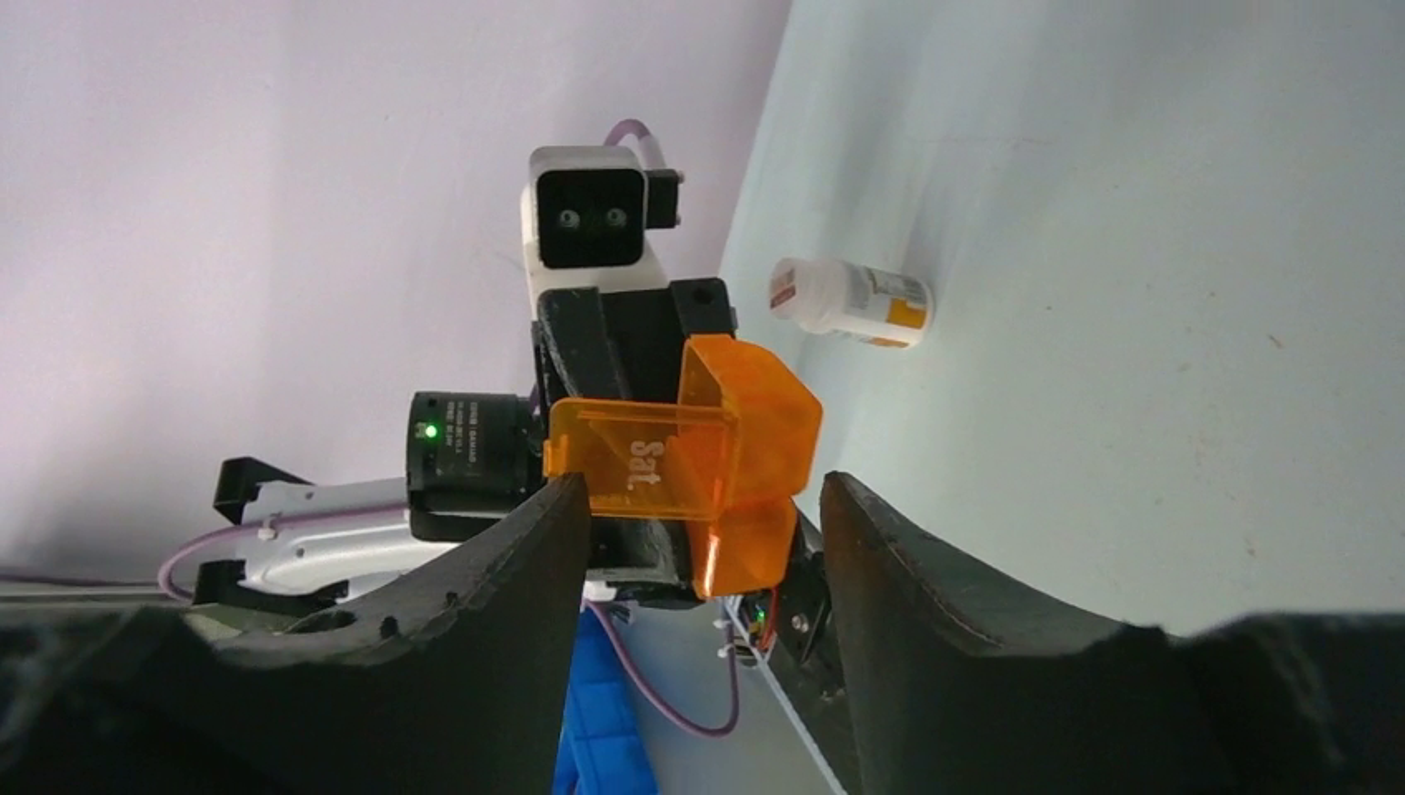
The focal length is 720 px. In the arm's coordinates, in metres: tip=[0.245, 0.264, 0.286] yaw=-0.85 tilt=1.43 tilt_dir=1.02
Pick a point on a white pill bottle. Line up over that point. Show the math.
White pill bottle: pixel (855, 302)
Going straight down, the gripper lands at: (1362, 561)
Error right in the image ~ -0.187 m
Error up in the image ~ 0.180 m
Image right, in the arm's axes = (cos(yaw), sin(yaw)) = (cos(-0.85), sin(-0.85)) = (0.660, -0.751)
Image up, in the arm's axes = (-sin(yaw), cos(yaw)) = (0.751, 0.660)
Move = error right * image right + error up * image up = -0.187 * (0.660, -0.751) + 0.180 * (0.751, 0.660) = (0.012, 0.259) m
New position = tip + move = (0.245, 0.264) + (0.012, 0.259) = (0.257, 0.523) m
Length of the move = sqrt(0.012**2 + 0.259**2) = 0.259 m
Lined up already (within 0.02 m)? 0.259 >= 0.02, so no
